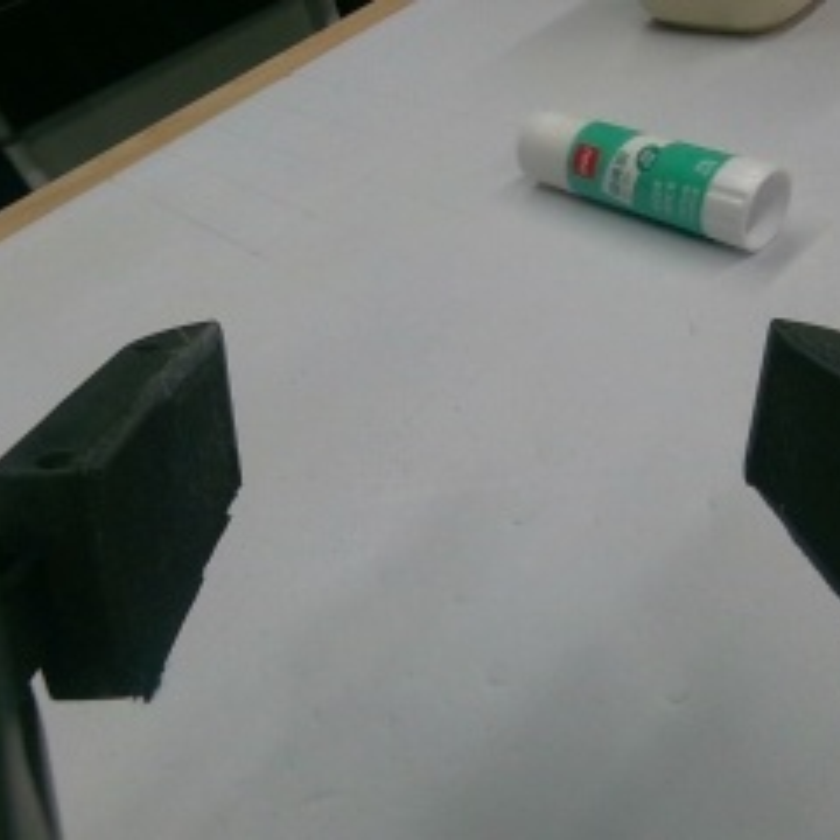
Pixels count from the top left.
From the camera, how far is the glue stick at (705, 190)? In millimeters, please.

228

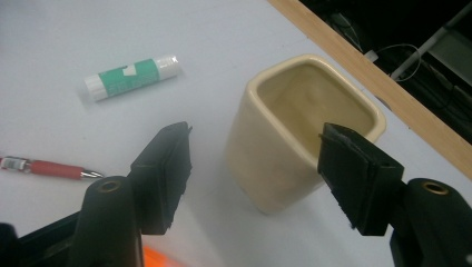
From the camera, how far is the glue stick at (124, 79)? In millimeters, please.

246

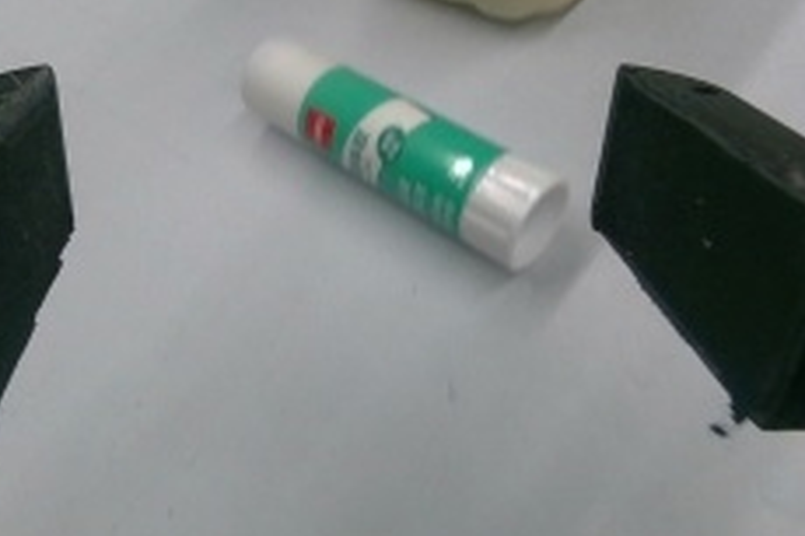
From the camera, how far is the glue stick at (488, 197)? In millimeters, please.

178

